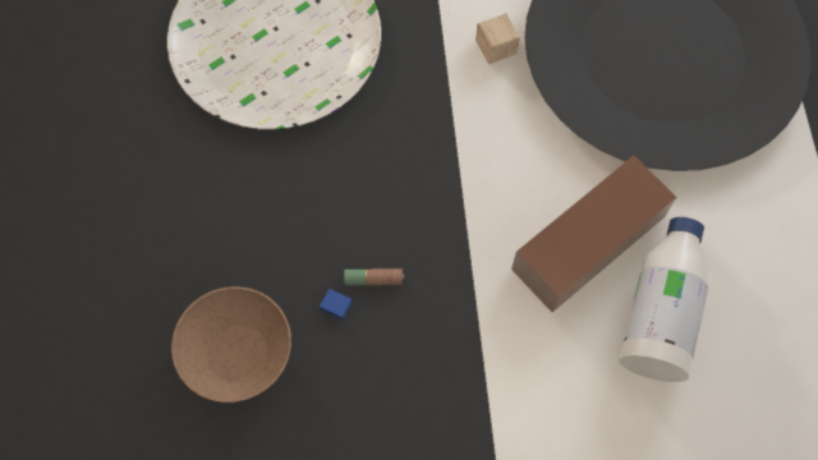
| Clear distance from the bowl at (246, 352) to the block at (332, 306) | 3.8cm |
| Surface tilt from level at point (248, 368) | 0° |
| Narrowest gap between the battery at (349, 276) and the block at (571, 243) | 9.4cm |
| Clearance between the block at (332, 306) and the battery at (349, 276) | 0.9cm |
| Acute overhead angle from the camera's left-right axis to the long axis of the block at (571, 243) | 40° |
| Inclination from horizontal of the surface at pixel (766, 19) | 15° |
